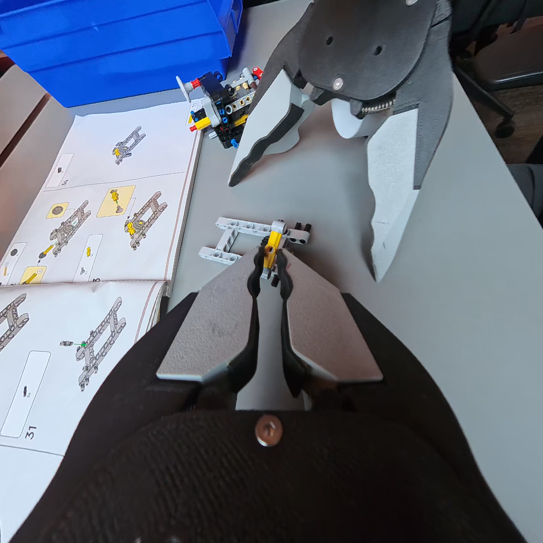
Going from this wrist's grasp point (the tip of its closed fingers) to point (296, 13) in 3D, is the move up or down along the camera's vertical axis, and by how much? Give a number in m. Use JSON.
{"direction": "up", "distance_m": 0.395}

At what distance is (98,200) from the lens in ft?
0.81

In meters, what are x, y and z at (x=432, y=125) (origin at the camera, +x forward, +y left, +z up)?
(0.117, -0.083, 0.075)

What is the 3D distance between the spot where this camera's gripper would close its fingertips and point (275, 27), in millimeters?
418

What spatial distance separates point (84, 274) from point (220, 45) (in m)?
0.31

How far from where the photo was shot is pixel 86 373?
0.539ft

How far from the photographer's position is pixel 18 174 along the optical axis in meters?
0.30

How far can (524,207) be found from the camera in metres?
0.17

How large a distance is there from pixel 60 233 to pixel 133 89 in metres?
0.24

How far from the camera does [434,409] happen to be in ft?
0.19

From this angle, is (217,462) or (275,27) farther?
(275,27)

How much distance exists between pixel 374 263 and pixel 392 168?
5.9 cm

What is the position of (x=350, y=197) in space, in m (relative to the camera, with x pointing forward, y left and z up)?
(0.200, -0.069, 0.065)

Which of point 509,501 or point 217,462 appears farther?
point 509,501

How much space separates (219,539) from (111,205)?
28.1cm

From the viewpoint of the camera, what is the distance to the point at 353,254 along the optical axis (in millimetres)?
178

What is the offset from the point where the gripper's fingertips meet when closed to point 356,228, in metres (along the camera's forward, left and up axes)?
(0.035, -0.070, 0.020)

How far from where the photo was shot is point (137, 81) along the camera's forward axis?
12.53 inches

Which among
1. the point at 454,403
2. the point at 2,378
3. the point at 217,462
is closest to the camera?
the point at 217,462

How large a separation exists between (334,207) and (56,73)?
1.393 feet

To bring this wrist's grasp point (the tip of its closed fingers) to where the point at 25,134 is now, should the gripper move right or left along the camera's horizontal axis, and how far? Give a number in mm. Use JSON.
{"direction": "left", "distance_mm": 371}

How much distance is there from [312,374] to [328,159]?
0.703ft

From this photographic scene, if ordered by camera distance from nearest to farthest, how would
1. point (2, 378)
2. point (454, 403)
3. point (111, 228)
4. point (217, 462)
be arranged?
point (217, 462)
point (454, 403)
point (2, 378)
point (111, 228)

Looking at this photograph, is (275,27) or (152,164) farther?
(275,27)

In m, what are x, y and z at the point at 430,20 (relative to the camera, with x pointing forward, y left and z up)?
(0.105, -0.073, 0.116)

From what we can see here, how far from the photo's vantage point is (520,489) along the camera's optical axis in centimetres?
11.2

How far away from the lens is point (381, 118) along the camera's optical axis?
0.531 feet
